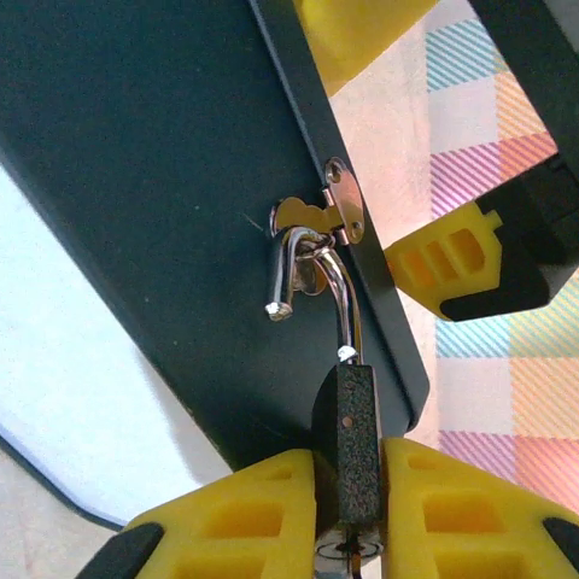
Would the small dark squarish padlock seen at (349, 427) need a longer hook than the gold-coloured hasp seen at (343, 203) to pull it in to the camera?
Answer:
no
Suppose the lens is sharp at the distance of the gold-coloured hasp seen at (343, 203). Is the small dark squarish padlock seen at (349, 427) blurry from being in front of the focus or behind the focus?
Answer:
in front of the focus
